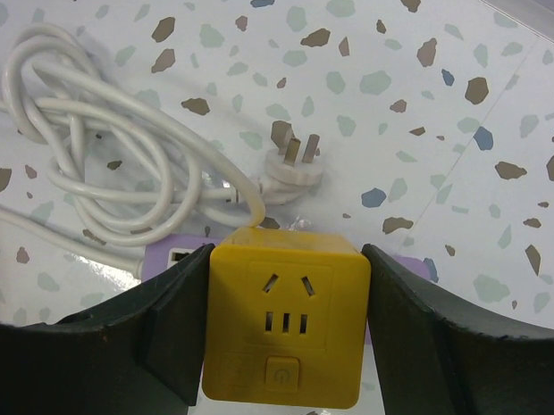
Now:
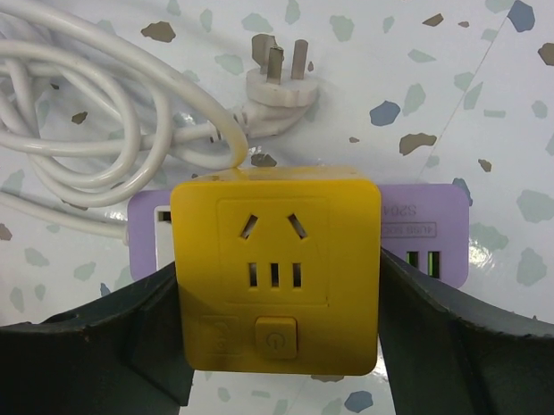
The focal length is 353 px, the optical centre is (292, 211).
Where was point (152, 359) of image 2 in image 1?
on the gripper
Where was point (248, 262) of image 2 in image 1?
[266, 311]
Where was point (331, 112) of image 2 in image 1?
[330, 191]
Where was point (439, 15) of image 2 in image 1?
[422, 128]
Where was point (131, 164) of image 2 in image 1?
[162, 214]
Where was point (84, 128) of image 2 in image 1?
[116, 174]
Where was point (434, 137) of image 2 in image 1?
[411, 222]
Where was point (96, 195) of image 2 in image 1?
[125, 236]
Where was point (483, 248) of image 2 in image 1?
hidden
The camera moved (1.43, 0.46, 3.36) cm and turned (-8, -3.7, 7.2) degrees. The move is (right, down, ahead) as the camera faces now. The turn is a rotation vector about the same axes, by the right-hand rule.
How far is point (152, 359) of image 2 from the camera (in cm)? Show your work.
Match in image 1: it moves with the camera, so can't triangulate
Estimated depth ≈ 9.0 cm
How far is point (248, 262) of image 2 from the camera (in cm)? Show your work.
Match in image 1: (266, 311)
Lens distortion: small
With the camera's turn undone = (266, 311) rotated by (8, 3.7, -7.2) degrees = (299, 260)
Disparity in x = 299 − 248 = 51 px
Pixels from centre = 299 − 292 = 7 px
Depth = (focal length × move right − pixels from centre × move ahead) / disparity = (353 × 1.43 − 7 × 3.36) / 51 = (504.79 − 23.52) / 51 = 481.27 / 51 = 9.4 cm
